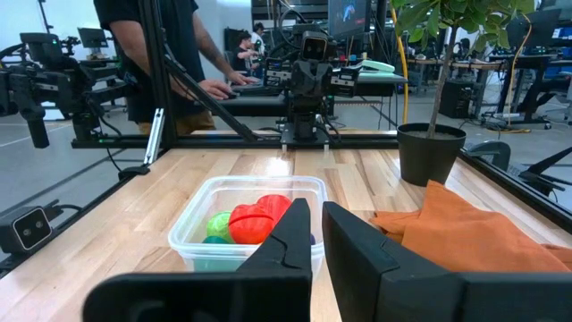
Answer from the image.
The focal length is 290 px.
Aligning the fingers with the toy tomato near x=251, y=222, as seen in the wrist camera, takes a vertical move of 4.7 inches down.
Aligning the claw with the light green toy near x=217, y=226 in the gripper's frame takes 3.6 inches to the left and 5.5 inches down.
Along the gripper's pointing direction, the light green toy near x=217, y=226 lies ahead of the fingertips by 8.2 inches.
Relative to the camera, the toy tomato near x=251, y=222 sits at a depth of 12.7 inches.
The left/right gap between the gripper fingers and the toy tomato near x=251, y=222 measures 1.9 inches to the left.
